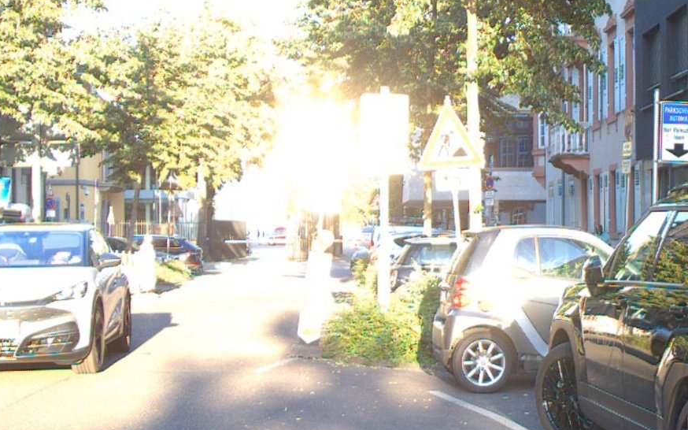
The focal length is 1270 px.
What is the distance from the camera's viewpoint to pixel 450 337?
12.2 m

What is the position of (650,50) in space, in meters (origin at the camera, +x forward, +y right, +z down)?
(29.79, 7.29, -3.75)

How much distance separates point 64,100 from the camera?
24846 mm

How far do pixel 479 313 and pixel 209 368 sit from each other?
397cm

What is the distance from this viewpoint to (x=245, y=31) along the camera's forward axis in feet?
224

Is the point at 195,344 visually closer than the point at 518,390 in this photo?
No

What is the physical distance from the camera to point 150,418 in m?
10.3

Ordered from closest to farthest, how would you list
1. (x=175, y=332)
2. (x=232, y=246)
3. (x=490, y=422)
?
(x=490, y=422) → (x=175, y=332) → (x=232, y=246)

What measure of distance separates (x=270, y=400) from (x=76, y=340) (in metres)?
2.96

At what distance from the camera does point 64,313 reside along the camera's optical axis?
13.6m

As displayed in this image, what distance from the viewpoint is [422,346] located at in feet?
48.8

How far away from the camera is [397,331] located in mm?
15062

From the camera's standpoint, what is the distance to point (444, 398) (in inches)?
456

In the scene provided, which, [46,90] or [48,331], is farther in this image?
[46,90]

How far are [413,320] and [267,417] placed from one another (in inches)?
196

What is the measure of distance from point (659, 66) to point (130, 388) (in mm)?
19709

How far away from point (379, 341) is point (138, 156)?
2817 cm

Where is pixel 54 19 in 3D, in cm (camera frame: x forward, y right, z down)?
(2562, -562, -364)

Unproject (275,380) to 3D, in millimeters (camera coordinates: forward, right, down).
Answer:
(13127, -690, 1612)

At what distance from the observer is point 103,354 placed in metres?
14.0

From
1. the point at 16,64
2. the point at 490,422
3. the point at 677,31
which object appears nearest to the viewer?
the point at 490,422

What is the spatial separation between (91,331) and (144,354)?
2767mm

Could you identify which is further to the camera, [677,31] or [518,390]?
[677,31]
